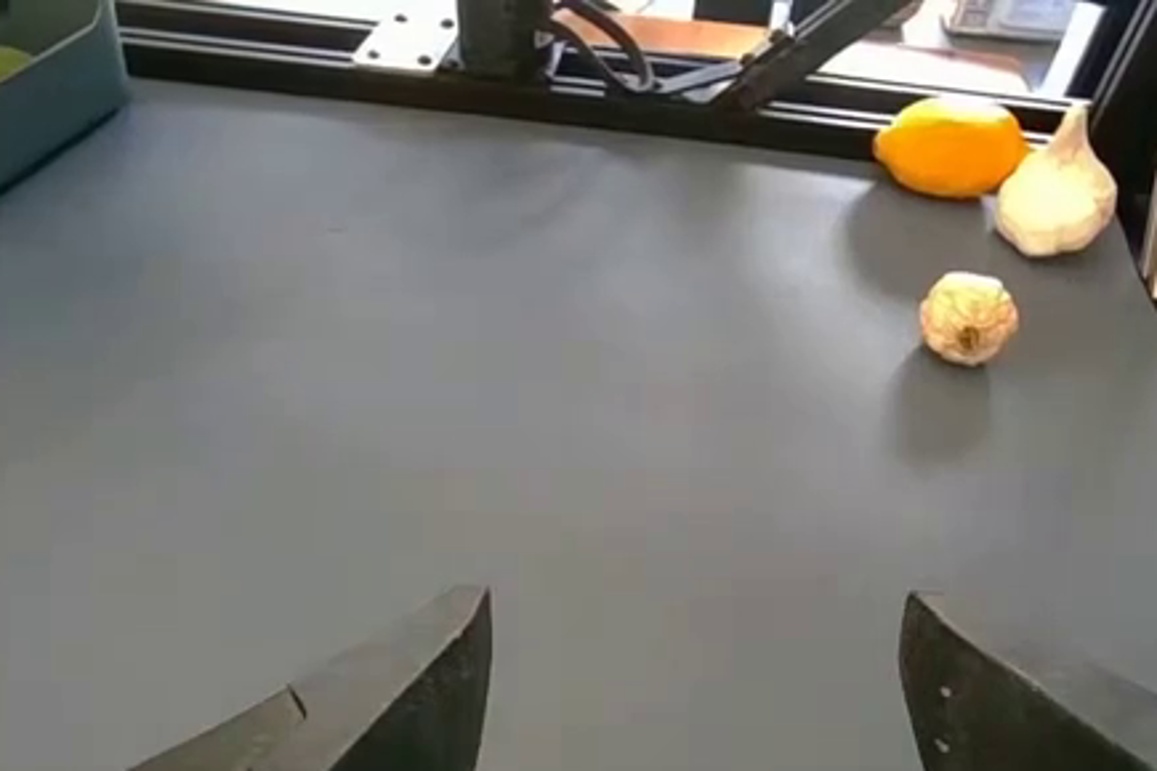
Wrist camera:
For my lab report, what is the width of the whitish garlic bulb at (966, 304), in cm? 3.9
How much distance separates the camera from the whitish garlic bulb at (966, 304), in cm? 36.3
